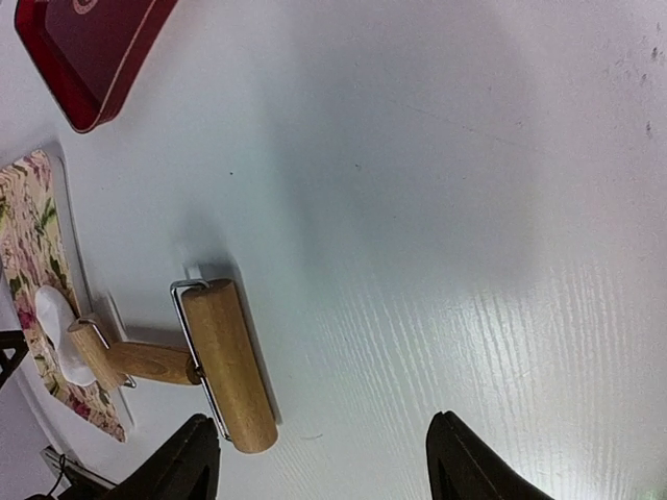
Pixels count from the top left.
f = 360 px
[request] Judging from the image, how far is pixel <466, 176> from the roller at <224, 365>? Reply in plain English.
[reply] The real-world distance between pixel <466, 176> and the roller at <224, 365> is approximately 15.1 centimetres.
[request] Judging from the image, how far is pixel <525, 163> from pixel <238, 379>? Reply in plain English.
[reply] The real-world distance between pixel <525, 163> and pixel <238, 379> is approximately 17.4 centimetres.
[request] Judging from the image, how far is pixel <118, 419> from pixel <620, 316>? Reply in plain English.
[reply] The real-world distance between pixel <118, 419> and pixel <620, 316> is approximately 41.4 centimetres.
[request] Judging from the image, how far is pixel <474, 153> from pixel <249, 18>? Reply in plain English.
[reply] The real-world distance between pixel <474, 153> and pixel <249, 18> is approximately 12.3 centimetres.
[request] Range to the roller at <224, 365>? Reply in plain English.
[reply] The depth of the roller at <224, 365> is 18.2 centimetres.
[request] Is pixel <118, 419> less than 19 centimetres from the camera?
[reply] Nope.
